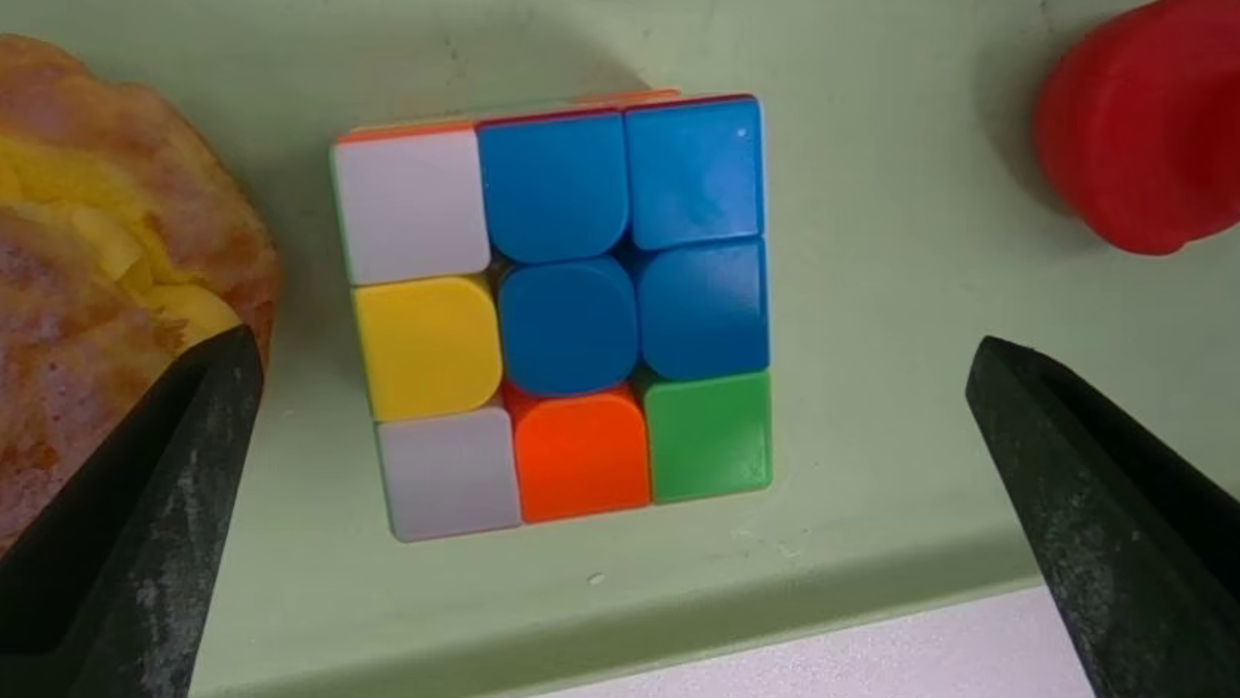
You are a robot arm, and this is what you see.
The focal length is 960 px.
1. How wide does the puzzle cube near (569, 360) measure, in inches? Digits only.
2.2
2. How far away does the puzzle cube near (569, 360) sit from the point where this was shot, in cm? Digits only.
13.0
